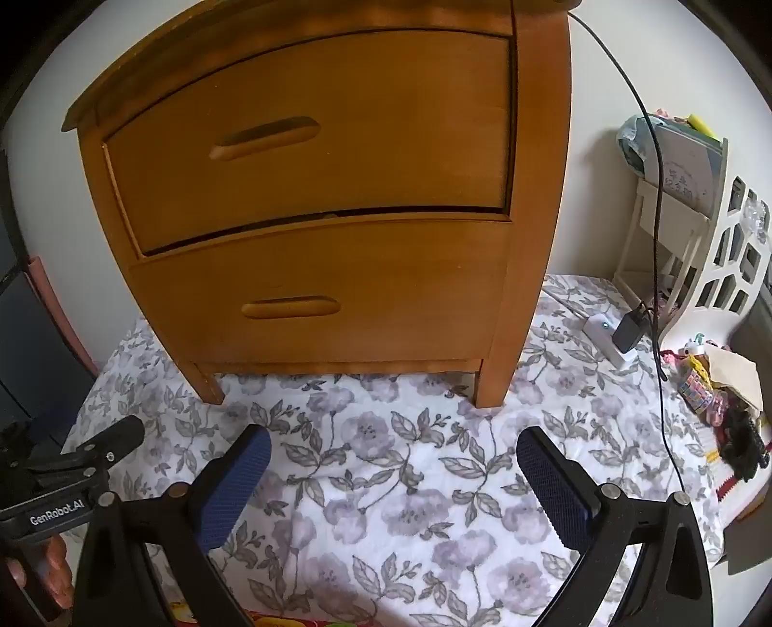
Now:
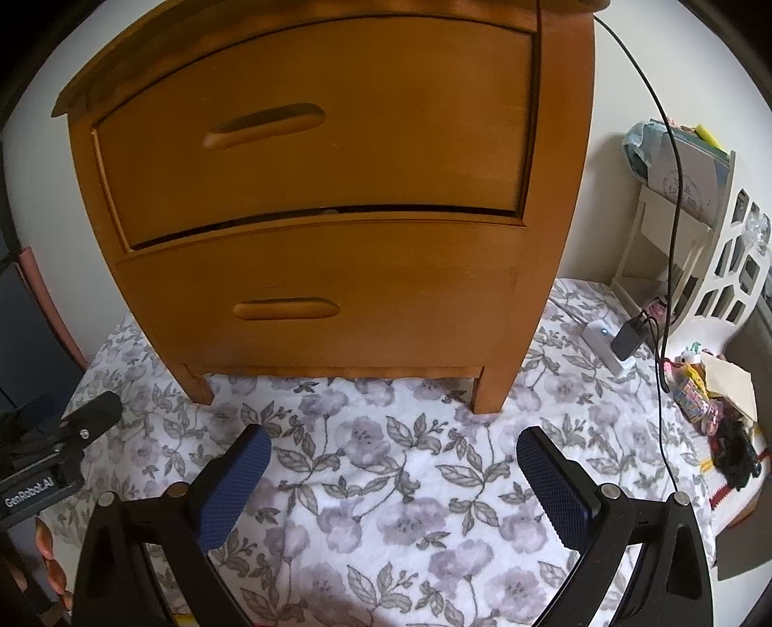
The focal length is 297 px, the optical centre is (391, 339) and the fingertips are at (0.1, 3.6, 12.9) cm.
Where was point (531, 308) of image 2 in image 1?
[524, 301]
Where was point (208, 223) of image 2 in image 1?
[216, 229]
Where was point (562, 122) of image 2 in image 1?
[542, 120]
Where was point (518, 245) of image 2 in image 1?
[506, 239]
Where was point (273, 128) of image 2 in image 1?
[273, 140]
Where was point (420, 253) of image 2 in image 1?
[414, 251]
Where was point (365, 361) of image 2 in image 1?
[367, 356]
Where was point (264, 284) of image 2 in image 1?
[269, 285]
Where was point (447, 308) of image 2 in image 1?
[442, 303]
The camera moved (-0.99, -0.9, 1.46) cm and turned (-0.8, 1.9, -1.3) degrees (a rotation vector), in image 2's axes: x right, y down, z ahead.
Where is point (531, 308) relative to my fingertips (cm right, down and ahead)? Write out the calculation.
Match in image 1: (524, 301)
Lens distortion: too large to triangulate
Depth by eye ≈ 25.8 cm
Right of the camera ≈ 13.4 cm
Down from the camera ≈ -2.9 cm
Offset = (right, down, depth) - fingertips = (13.4, -2.9, 25.8) - (0.1, 3.6, 12.9) = (13.3, -6.5, 12.9) cm
Between the fingers? no
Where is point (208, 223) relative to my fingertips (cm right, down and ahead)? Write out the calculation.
Match in image 1: (216, 229)
Lens distortion: too large to triangulate
Depth by eye ≈ 20.8 cm
Right of the camera ≈ -16.0 cm
Down from the camera ≈ -10.2 cm
Offset = (right, down, depth) - fingertips = (-16.0, -10.2, 20.8) - (0.1, 3.6, 12.9) = (-16.1, -13.8, 7.9) cm
Between the fingers? no
